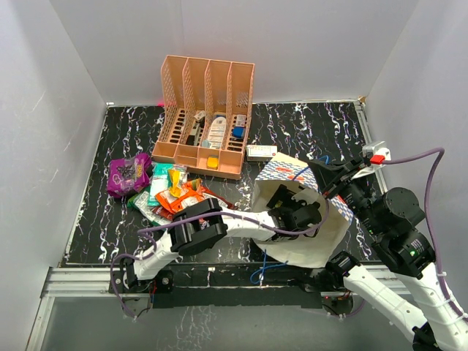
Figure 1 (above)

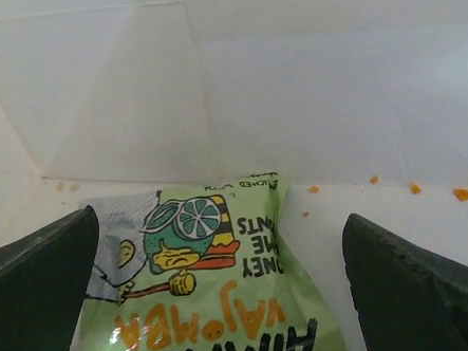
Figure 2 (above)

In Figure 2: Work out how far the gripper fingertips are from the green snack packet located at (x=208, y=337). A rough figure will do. 39 mm
